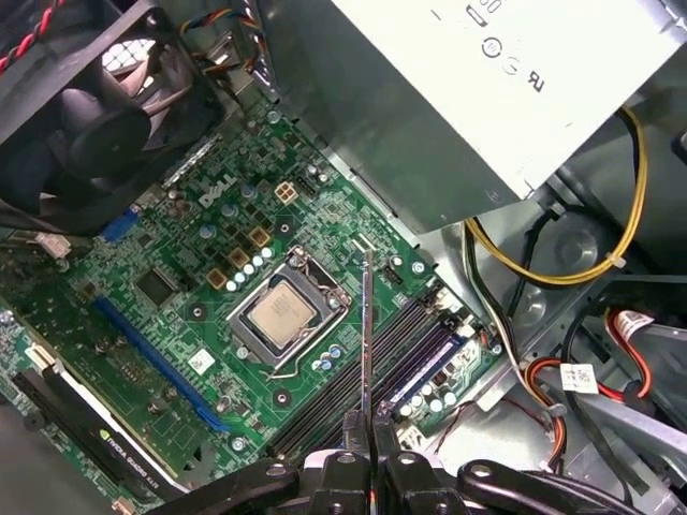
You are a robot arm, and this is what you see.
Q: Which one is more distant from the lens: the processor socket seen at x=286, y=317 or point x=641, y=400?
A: The processor socket seen at x=286, y=317 lies farther out.
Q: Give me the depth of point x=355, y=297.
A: 26.9 cm, roughly.
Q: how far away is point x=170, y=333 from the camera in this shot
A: Roughly 26.4 cm from the viewpoint.
